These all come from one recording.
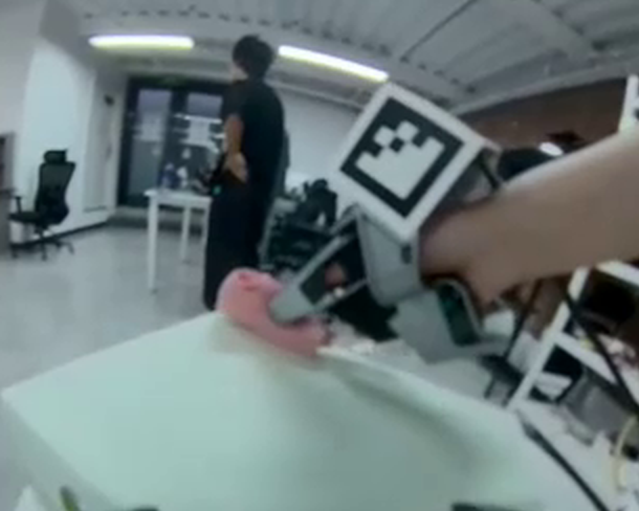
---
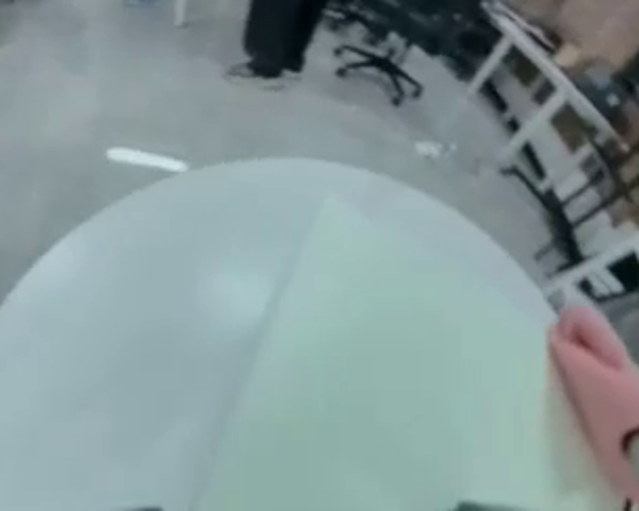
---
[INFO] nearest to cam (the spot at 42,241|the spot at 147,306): the spot at 147,306
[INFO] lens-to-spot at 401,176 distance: 155.5 cm
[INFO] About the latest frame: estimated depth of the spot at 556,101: 176.6 cm
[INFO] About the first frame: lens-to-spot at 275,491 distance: 11.6 cm
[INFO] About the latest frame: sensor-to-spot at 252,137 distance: 132.7 cm
